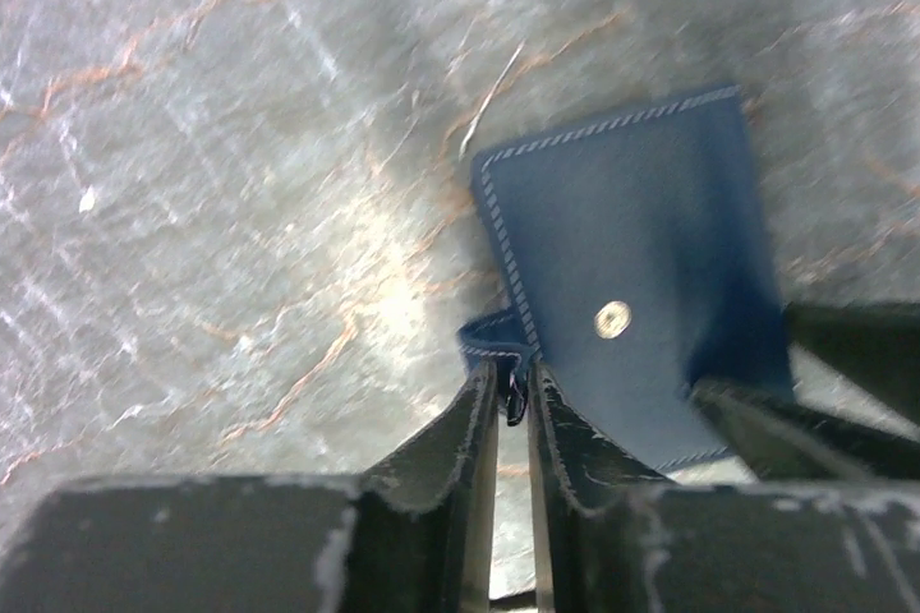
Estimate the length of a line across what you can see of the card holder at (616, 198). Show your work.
Physical size: about 8.8 cm
Edge pixels: (470, 321), (771, 263)
Apparent size = sqrt((771 - 470)^2 + (321 - 263)^2) = 307 px
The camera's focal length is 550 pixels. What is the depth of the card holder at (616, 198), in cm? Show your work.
Depth = focal length * physical size / apparent size = 550 * 8.8 / 307 = 15.8 cm
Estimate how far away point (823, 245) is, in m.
0.17
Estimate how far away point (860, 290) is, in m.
0.17
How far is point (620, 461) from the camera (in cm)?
8.4
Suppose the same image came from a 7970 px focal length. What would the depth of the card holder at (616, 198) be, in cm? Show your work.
Depth = focal length * physical size / apparent size = 7970 * 8.8 / 307 = 228.5 cm
